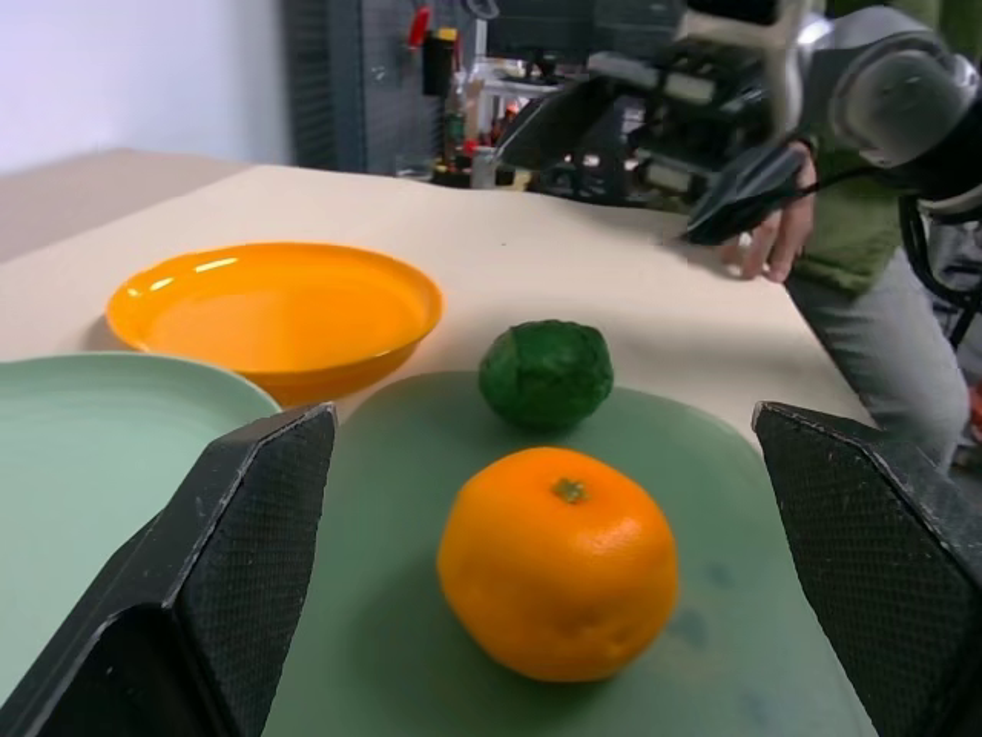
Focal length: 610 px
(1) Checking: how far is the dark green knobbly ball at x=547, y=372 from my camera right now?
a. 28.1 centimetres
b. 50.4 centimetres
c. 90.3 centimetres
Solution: a
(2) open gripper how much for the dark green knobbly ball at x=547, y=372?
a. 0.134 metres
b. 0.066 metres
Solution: b
